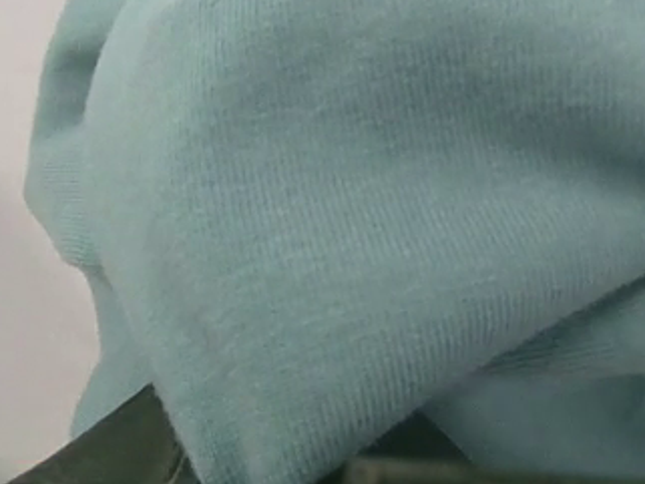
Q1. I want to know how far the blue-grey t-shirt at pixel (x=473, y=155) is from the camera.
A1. 82 millimeters

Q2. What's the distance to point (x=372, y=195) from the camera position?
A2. 81 millimeters

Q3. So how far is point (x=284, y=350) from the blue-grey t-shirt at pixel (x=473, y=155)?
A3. 26 millimeters

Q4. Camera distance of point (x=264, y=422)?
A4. 78 millimeters

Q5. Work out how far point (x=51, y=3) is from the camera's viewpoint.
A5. 565 millimeters

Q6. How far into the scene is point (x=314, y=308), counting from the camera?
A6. 78 millimeters

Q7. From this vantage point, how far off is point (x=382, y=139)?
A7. 81 millimeters

